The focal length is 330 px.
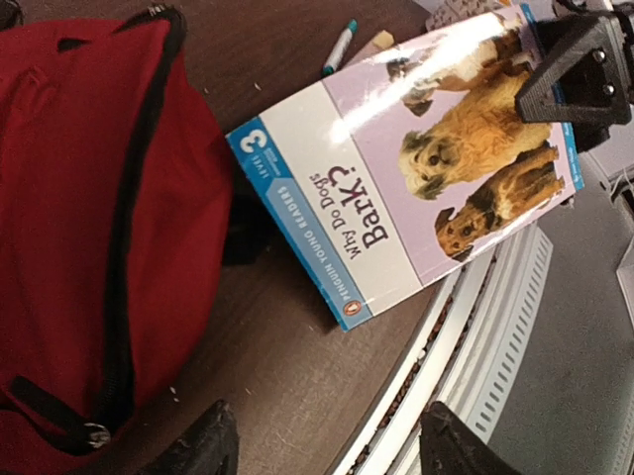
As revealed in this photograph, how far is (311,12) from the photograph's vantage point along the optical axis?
0.35 m

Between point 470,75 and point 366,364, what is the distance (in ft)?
0.71

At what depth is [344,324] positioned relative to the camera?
0.23m

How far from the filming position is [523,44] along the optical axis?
16.4 cm

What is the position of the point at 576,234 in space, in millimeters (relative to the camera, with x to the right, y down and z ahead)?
(367, -20, 394)

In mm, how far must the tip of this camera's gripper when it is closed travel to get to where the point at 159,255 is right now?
119

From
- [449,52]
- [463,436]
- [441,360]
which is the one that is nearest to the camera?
[463,436]

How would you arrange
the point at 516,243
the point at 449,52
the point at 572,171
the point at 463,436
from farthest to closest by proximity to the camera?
the point at 516,243
the point at 572,171
the point at 449,52
the point at 463,436

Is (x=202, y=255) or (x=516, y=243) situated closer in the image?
(x=202, y=255)

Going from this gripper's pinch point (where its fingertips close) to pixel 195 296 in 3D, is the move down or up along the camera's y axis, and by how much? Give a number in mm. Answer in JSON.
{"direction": "up", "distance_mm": 25}

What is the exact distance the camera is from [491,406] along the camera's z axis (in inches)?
10.39

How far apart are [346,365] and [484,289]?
167 millimetres

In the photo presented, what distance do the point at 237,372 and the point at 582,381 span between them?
1.366ft

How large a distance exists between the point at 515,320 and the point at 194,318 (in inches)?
11.89

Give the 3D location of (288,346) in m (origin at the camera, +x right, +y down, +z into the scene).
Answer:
(-0.026, 0.070, 0.228)

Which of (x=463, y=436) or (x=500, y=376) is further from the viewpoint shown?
(x=500, y=376)

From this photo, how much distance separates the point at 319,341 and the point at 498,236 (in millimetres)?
152

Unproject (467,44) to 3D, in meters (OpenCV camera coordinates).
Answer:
(0.088, -0.127, 0.168)

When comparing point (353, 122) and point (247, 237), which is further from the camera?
point (247, 237)

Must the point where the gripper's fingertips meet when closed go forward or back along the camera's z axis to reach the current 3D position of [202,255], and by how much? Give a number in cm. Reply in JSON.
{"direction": "forward", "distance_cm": 9.3}

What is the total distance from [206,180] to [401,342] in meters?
0.19

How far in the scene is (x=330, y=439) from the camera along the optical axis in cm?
21.6

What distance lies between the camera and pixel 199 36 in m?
0.29

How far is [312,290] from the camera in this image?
0.807 ft

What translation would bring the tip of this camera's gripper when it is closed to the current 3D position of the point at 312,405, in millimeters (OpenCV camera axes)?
(-10, 60, 127)

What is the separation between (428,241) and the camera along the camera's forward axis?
213mm

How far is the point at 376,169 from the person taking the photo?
0.19 metres
